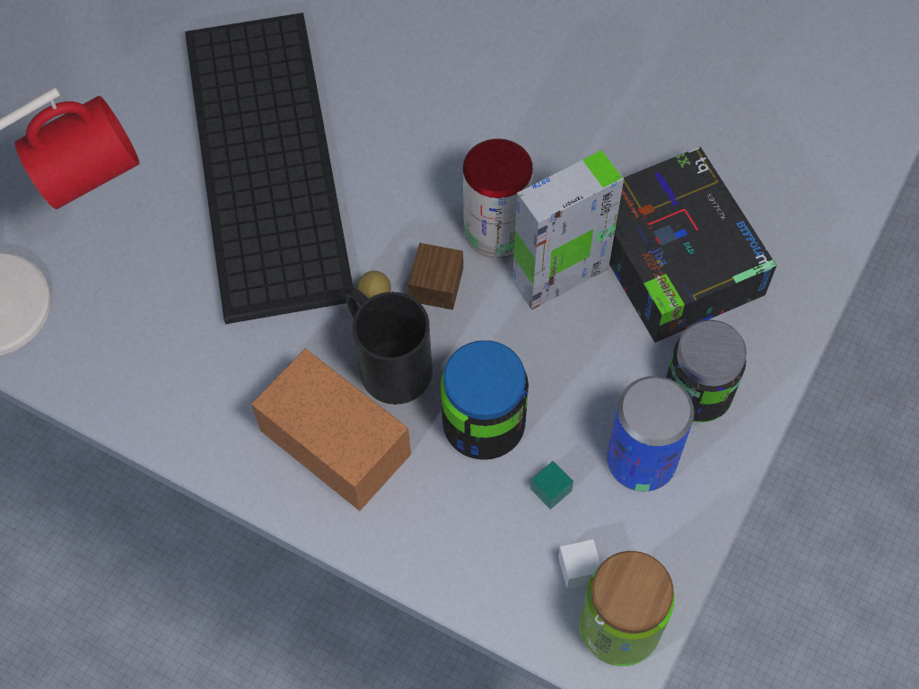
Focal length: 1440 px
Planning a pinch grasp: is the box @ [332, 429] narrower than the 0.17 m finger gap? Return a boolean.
True
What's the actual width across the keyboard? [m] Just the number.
0.13
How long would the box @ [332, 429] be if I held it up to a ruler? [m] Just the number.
0.14
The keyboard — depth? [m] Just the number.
1.48
